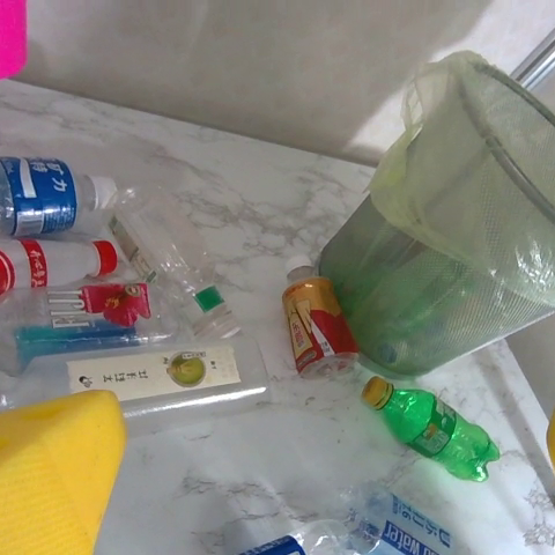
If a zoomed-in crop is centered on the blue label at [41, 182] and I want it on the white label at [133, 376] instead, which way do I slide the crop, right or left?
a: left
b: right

b: right

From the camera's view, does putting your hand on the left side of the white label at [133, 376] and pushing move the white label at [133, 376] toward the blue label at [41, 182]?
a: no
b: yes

a: no

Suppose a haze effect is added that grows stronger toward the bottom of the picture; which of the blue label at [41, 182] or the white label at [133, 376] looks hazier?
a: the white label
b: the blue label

a: the white label

